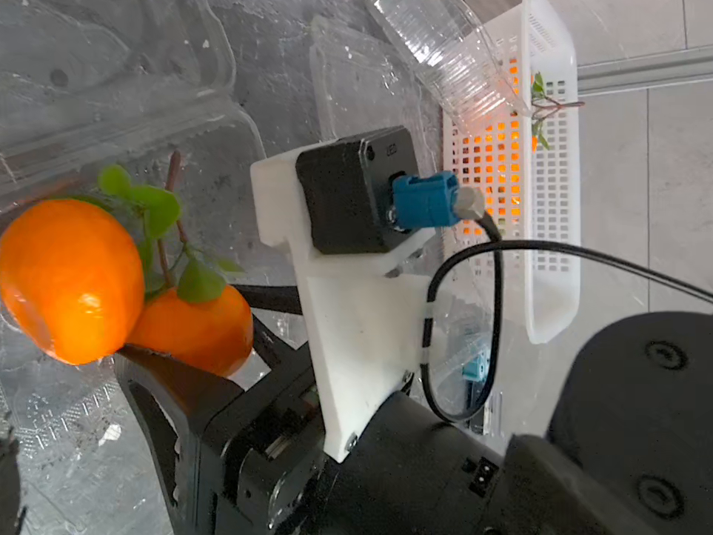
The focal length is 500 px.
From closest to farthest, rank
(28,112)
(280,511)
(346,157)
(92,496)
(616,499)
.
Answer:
(616,499) < (346,157) < (280,511) < (28,112) < (92,496)

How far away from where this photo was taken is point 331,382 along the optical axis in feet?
0.516

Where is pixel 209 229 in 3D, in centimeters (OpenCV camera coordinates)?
(-9.3, -2.3, 30.2)

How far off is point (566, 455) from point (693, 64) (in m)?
0.856

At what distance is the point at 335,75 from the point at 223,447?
328 mm

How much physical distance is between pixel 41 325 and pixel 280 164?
0.368 feet

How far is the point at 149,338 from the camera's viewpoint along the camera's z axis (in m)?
0.200

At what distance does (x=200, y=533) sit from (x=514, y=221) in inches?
17.27

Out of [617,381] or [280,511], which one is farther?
[280,511]

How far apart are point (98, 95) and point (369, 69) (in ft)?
0.936

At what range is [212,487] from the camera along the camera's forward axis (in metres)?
0.161

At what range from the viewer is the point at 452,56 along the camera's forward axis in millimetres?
583

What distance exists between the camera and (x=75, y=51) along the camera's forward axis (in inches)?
8.47

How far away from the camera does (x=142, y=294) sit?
20.1 cm

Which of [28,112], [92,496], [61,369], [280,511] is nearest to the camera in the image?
[280,511]

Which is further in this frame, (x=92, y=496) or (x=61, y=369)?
(x=92, y=496)

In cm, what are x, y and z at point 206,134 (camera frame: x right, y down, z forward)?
(-9.4, -7.8, 29.3)

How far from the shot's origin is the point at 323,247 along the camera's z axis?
15.0 cm

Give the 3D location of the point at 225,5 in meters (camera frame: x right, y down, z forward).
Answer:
(-0.085, -0.160, 0.298)

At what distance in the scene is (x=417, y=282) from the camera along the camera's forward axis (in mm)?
166

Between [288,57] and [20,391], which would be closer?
[20,391]

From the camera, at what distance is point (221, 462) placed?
6.05 inches

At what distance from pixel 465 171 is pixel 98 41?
435 mm
